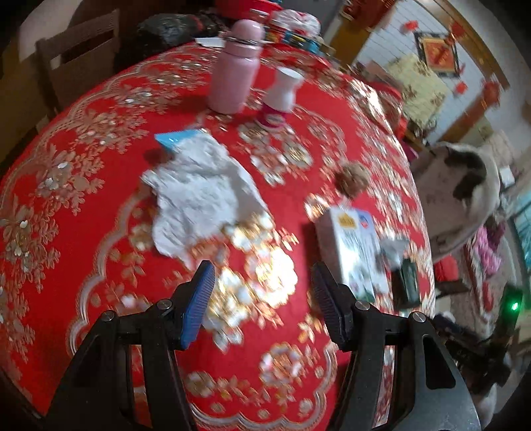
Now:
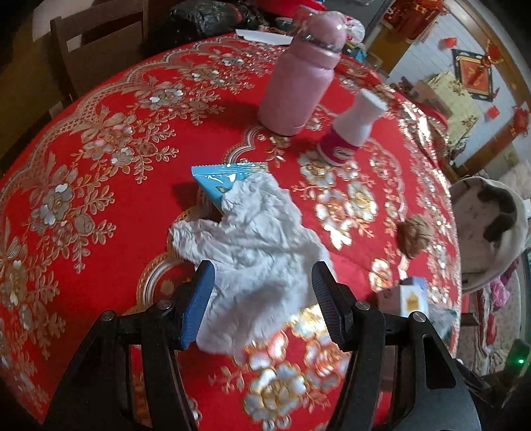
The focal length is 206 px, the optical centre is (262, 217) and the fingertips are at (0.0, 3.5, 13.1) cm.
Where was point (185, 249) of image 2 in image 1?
[149, 179]
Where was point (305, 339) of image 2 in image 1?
[244, 251]
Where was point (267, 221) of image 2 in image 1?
[203, 156]
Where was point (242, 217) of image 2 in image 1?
[186, 155]
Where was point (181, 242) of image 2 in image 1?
[148, 178]
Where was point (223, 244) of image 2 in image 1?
[172, 171]
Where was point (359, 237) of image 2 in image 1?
[293, 179]
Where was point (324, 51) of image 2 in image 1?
[245, 46]
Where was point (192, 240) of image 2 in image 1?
[153, 174]
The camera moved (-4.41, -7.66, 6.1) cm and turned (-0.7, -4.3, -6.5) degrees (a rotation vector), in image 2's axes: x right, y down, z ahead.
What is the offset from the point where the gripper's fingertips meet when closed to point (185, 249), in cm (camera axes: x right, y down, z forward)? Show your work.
Match in image 1: (149, 179)
Lens distortion: too large to triangulate
Estimated depth ≈ 13.8 cm
Right of the camera ≈ -5.5 cm
Down from the camera ≈ 2.3 cm
From the fingertips = (right, down, depth) - fingertips = (-5.5, 2.3, 13.8) - (0.0, 3.5, 13.1) = (-5.5, -1.2, 0.7) cm
Would closing now pinch that exact spot? no
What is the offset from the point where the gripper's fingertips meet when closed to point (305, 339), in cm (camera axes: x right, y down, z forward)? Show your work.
Match in image 1: (244, 251)
Lens distortion: too large to triangulate
Estimated depth ≈ 15.5 cm
Right of the camera ≈ 3.8 cm
Down from the camera ≈ 10.8 cm
From the fingertips = (right, down, depth) - fingertips = (3.8, 10.8, 15.5) - (0.0, 3.5, 13.1) = (3.8, 7.3, 2.4) cm
Would closing now pinch that exact spot? no
